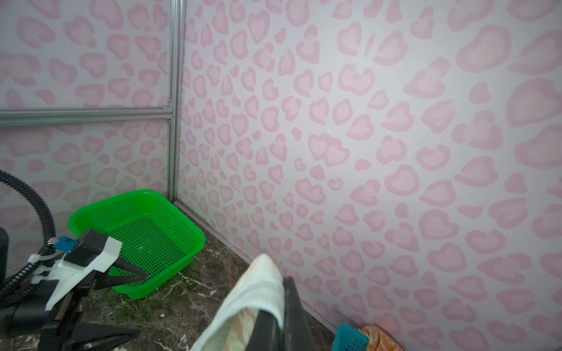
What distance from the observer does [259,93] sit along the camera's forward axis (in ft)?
1.954

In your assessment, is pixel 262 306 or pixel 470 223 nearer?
pixel 262 306

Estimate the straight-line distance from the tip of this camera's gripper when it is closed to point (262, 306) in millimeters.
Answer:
23

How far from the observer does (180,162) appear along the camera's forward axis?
86.6 cm

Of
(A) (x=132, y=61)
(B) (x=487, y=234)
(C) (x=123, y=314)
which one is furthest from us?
(A) (x=132, y=61)

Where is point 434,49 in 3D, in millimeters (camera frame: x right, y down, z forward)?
(303, -231, 385)

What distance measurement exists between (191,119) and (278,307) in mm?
810

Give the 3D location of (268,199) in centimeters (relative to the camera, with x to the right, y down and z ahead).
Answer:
(-3.7, 7.6, 67.8)

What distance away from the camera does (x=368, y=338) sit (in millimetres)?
544

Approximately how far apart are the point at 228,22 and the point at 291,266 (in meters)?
0.762

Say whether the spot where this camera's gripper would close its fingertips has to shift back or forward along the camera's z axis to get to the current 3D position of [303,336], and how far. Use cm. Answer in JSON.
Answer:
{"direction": "back", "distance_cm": 3.4}

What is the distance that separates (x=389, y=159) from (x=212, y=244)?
2.231 ft

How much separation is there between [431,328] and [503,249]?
10.51 inches

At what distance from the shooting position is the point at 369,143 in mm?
484

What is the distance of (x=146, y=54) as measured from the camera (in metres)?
0.626

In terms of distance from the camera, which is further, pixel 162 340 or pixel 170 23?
pixel 170 23

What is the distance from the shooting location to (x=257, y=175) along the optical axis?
67.7 cm

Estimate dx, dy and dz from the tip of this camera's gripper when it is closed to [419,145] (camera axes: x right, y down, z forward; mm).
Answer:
(311, -113, 341)

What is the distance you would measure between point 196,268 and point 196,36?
736 mm

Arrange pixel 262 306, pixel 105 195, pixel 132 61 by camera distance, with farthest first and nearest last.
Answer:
pixel 105 195, pixel 132 61, pixel 262 306

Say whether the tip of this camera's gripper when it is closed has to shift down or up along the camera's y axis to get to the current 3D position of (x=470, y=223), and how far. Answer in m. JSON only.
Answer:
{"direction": "down", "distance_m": 0.045}

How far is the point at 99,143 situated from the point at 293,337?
825 mm

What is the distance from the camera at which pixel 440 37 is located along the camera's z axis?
37.6cm

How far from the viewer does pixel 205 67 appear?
2.185ft

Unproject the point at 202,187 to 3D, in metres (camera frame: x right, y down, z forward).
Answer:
(-0.329, 0.046, 0.836)

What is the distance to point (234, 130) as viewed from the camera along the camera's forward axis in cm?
67.8

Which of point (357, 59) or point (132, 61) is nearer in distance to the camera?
point (357, 59)
